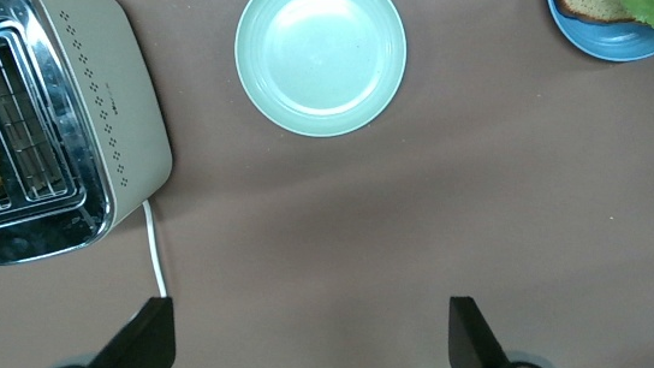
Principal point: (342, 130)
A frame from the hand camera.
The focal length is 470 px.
Identify the toaster and give its position relative to the camera as x, y, z in m, using the axes x right, y down, z forward.
(-0.242, -0.058, 0.380)
